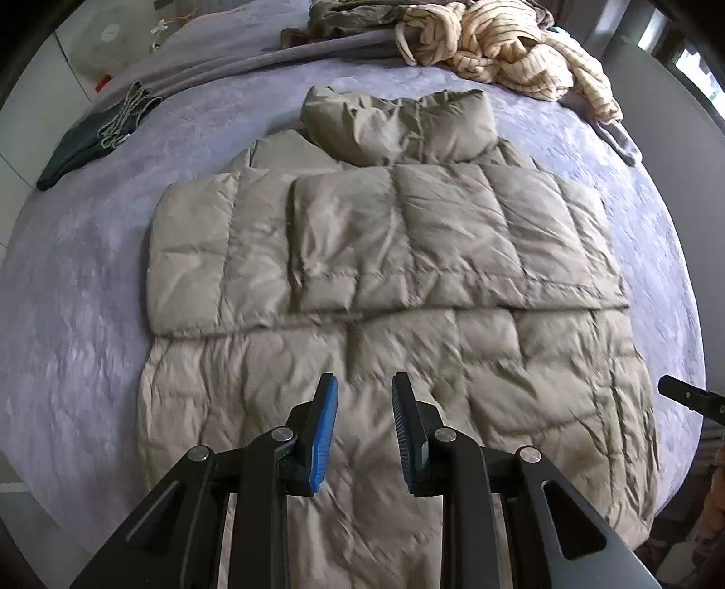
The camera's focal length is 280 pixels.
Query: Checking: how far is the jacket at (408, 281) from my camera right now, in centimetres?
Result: 22.4 cm.
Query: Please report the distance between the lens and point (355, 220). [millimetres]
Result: 238 mm.
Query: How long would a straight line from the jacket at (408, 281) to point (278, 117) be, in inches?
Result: 13.3 in.
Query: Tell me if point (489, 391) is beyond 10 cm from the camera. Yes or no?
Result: Yes.
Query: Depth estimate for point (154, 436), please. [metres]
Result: 0.184 m.
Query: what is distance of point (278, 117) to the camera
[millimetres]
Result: 341 mm.
